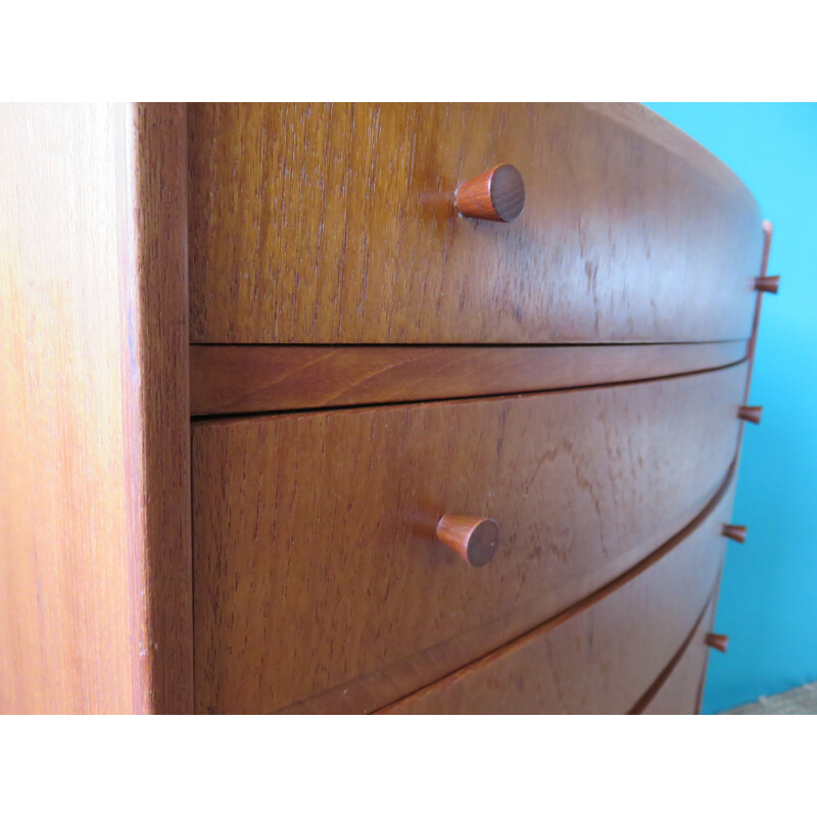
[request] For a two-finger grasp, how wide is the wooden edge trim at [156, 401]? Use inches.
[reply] 0.8 in.
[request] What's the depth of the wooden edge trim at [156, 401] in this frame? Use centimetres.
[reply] 28.2 cm.
